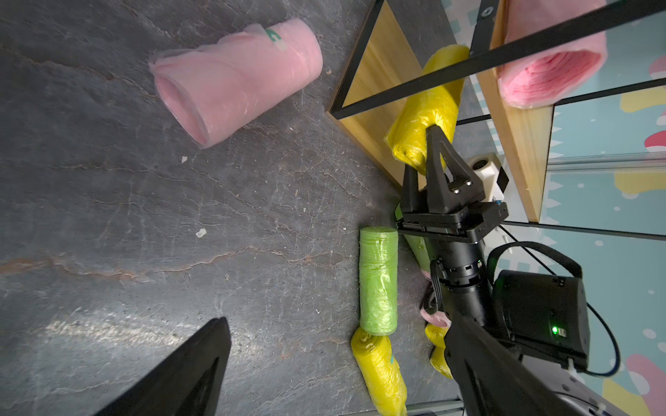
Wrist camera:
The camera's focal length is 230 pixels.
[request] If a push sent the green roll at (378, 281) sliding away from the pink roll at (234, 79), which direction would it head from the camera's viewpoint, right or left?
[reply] Right.
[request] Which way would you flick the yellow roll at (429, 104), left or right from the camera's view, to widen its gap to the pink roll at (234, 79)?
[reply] Right.
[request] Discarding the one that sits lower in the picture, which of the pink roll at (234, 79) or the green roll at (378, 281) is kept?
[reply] The pink roll.
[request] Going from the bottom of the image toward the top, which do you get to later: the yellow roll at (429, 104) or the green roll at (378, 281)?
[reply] The yellow roll.
